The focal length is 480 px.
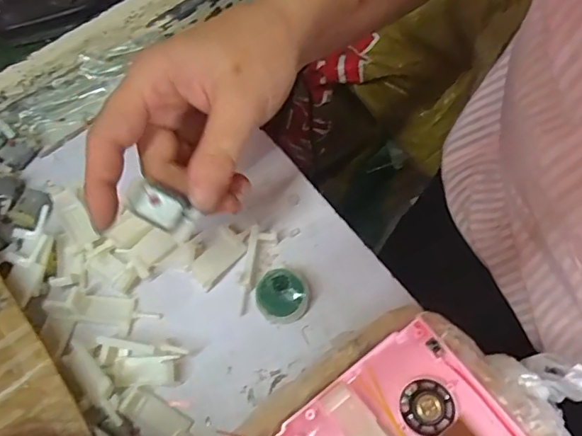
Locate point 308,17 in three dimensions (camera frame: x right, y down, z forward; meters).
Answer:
(0.009, -0.108, 0.260)

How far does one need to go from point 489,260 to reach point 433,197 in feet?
0.545

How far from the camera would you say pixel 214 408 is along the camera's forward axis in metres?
0.296

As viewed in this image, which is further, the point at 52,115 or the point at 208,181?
the point at 52,115

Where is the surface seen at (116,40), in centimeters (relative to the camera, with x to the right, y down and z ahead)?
(-14.4, -14.7, 39.8)

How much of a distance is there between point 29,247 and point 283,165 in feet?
0.597

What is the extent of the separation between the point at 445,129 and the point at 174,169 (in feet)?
1.516

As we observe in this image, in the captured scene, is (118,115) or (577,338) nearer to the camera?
(118,115)

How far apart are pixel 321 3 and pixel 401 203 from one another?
0.841m

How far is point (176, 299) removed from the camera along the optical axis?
0.325m

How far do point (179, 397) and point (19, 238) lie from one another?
0.150 meters

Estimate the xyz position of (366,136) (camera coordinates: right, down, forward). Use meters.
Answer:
(0.142, -0.153, 0.904)

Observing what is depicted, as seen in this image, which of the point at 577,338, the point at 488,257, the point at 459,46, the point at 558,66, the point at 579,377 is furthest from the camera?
the point at 459,46

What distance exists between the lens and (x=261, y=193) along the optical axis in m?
0.351

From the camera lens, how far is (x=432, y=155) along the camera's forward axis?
0.637m

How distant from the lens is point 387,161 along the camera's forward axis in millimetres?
1028

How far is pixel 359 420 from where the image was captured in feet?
0.840

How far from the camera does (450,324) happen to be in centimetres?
27.4

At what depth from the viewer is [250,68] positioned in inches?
9.13

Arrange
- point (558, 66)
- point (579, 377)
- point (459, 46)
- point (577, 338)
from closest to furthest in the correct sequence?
point (558, 66), point (579, 377), point (577, 338), point (459, 46)

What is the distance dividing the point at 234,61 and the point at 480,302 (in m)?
0.398

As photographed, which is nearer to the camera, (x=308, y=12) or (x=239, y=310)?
(x=308, y=12)

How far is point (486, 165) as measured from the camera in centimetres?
36.7
